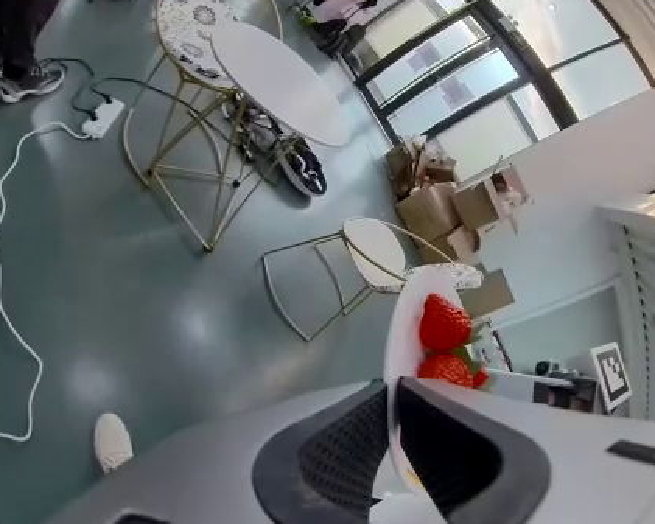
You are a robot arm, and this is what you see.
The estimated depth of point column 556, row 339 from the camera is 2.44 metres.
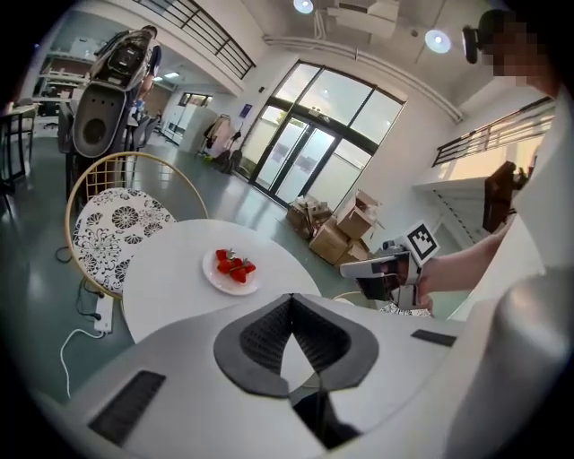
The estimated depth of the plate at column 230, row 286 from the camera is 0.27 metres.
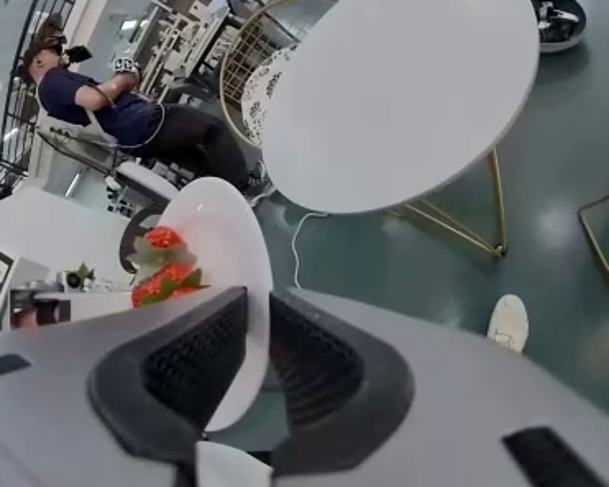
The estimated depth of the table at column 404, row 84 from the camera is 0.26 metres.
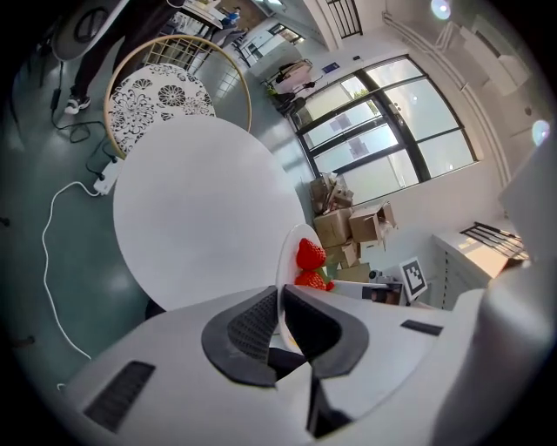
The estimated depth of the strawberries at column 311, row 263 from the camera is 0.14 metres.
